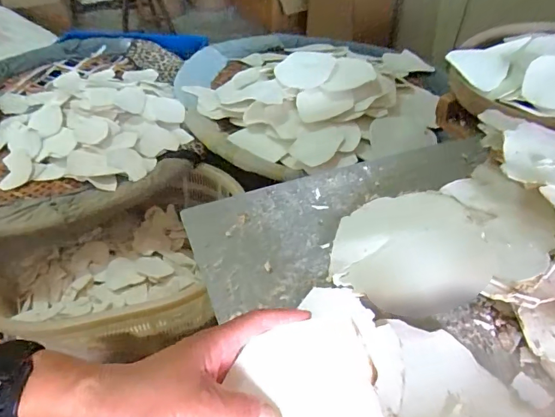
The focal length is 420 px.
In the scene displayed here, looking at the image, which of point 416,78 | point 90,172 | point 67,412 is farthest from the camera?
point 416,78

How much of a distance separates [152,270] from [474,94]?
0.734 m

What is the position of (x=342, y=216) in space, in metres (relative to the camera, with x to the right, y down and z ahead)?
(0.081, 0.011, 0.532)

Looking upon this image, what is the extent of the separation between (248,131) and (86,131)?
0.406m

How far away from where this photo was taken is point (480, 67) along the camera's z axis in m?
0.733

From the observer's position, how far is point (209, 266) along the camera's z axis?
48.6 centimetres

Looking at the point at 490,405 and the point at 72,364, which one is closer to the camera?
the point at 72,364

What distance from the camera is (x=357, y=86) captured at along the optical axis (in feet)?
3.346

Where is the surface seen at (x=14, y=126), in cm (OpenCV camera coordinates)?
(-74.5, -23.3, 118.8)

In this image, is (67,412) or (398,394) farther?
(398,394)

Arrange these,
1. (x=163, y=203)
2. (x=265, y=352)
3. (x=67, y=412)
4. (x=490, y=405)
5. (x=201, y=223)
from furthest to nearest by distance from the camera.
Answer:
(x=163, y=203), (x=201, y=223), (x=490, y=405), (x=265, y=352), (x=67, y=412)

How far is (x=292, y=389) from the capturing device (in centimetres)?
31.2

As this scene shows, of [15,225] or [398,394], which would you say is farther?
[15,225]

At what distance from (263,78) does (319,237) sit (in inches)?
30.12

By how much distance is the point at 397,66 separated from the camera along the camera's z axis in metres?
1.384

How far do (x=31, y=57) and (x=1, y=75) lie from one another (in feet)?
0.434

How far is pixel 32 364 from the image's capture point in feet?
0.877

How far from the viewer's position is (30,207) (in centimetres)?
93.0

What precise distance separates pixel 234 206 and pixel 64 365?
30.2 centimetres

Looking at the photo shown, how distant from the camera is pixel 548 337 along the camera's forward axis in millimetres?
394

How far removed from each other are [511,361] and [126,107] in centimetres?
102.6

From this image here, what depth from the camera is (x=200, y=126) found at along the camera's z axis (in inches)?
44.11

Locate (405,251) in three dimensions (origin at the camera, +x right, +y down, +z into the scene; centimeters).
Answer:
(13.5, 4.5, 44.8)
